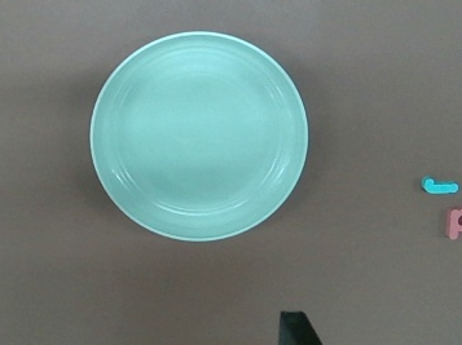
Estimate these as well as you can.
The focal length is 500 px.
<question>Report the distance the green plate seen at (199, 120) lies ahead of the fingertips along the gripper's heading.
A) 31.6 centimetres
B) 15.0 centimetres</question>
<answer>A)</answer>
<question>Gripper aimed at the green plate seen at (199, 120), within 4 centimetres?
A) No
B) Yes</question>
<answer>A)</answer>
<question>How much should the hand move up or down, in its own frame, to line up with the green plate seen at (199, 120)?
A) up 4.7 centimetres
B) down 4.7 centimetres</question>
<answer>A)</answer>
